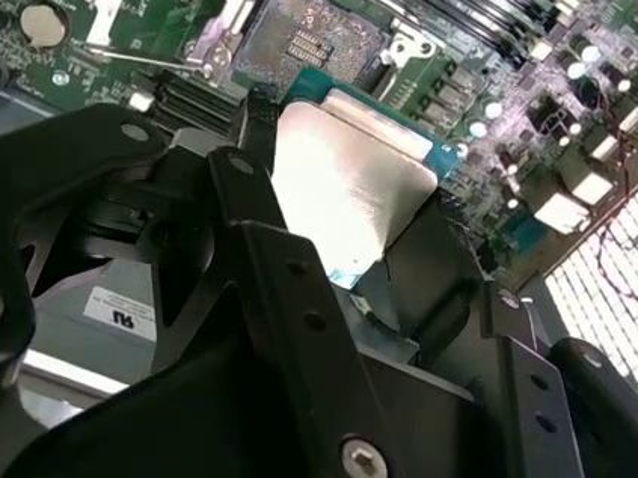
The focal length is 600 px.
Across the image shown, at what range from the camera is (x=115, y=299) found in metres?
0.235

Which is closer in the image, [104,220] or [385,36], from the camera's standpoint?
[104,220]

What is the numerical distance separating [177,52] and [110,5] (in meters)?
0.058

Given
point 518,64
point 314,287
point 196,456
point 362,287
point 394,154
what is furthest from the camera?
point 362,287

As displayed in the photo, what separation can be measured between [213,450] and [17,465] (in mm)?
19

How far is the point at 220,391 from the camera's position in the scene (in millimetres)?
71

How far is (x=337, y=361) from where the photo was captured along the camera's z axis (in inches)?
2.89

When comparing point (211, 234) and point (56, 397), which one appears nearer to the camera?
point (211, 234)

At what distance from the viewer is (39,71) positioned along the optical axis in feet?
0.936

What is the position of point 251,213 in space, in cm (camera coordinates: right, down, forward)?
(-1.1, -0.4, 9.6)

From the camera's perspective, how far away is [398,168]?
0.145 m

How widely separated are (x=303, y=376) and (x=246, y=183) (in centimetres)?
4.5

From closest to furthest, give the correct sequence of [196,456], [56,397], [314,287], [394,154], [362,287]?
1. [196,456]
2. [314,287]
3. [394,154]
4. [56,397]
5. [362,287]

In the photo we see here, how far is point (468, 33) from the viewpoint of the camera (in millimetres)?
275

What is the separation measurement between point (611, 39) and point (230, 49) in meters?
0.178

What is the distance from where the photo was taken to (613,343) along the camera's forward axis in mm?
265

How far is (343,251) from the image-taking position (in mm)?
160

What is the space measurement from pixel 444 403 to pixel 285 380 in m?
0.031

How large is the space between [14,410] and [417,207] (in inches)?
4.28

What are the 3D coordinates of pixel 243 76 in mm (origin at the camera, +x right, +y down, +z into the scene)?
(-37, -79, 286)

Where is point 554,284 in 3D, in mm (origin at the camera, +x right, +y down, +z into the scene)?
(120, 23, 311)

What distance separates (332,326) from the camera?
3.10 inches

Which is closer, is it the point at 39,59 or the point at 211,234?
the point at 211,234
